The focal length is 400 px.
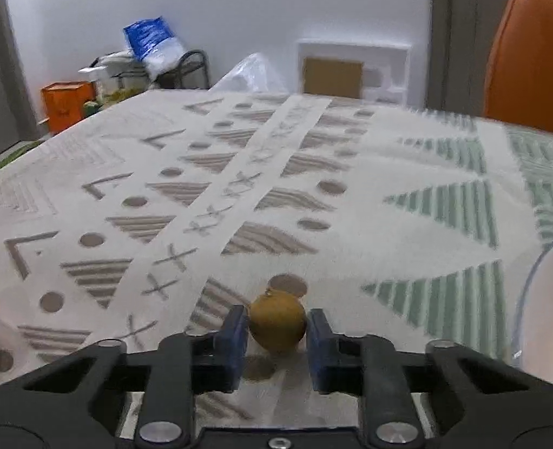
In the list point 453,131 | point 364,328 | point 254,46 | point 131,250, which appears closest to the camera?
point 364,328

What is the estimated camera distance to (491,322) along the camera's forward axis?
162 mm

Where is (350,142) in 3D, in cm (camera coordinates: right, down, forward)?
(5.8, -6.5, 30.9)

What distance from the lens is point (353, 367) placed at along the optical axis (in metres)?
0.093

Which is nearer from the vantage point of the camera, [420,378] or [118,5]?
[420,378]

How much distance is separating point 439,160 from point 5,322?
0.993ft

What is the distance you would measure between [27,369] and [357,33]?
5.022 feet

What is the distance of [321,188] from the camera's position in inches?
10.18

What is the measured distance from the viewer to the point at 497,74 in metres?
0.440

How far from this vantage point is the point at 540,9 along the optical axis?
421 millimetres

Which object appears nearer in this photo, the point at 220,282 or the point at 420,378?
the point at 420,378

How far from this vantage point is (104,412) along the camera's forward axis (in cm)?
6.9

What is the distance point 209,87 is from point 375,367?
1859 millimetres

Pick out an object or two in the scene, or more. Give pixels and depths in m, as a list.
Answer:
- small yellow-green fruit [277, 319]: 0.134 m

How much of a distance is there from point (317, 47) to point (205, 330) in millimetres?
1491

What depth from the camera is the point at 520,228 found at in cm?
21.0

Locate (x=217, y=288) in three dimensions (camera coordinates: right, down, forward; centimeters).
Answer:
(-2.8, 3.0, 19.1)

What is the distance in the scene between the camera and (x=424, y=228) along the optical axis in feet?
0.719
